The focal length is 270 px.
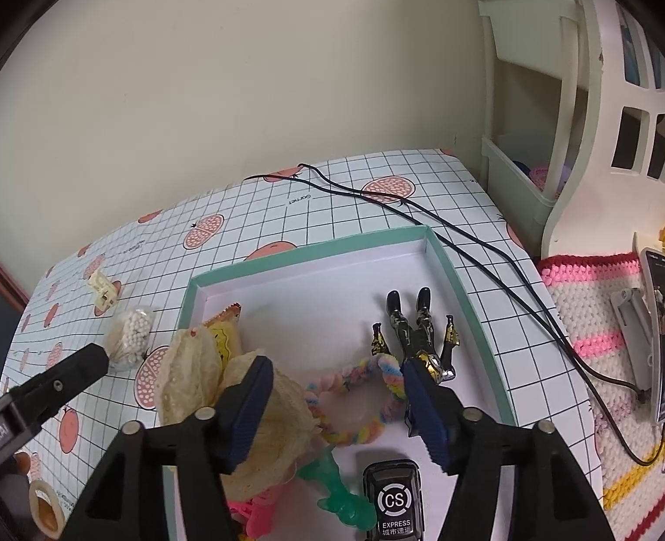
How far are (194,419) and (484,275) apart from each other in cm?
23.7

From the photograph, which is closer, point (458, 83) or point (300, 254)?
point (300, 254)

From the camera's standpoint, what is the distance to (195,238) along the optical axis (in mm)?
347

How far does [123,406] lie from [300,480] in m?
0.204

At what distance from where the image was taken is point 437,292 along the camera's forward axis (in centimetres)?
21.0

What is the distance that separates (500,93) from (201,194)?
0.565 meters

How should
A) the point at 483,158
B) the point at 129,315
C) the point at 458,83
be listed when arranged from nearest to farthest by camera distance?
1. the point at 129,315
2. the point at 458,83
3. the point at 483,158

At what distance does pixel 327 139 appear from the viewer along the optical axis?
426 millimetres

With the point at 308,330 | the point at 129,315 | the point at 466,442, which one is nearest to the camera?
the point at 466,442

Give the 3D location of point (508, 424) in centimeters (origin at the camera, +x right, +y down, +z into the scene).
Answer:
(10.4, 8.8, 11.3)

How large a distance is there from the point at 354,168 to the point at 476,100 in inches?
10.39

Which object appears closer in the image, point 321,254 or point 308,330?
point 308,330

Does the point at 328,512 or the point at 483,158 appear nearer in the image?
the point at 328,512

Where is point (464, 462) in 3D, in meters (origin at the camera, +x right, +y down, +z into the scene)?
(0.037, 0.053, 0.053)

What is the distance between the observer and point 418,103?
371 mm

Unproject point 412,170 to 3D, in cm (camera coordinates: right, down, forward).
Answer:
(11.3, -14.4, 35.1)

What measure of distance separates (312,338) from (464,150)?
0.444m

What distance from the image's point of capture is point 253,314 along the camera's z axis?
23.1cm

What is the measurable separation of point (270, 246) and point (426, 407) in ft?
0.820

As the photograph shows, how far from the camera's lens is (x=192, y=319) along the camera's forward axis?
0.734ft

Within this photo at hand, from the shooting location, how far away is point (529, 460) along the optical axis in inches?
1.82

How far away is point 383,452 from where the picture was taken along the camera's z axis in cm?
13.8

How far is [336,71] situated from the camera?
0.339m
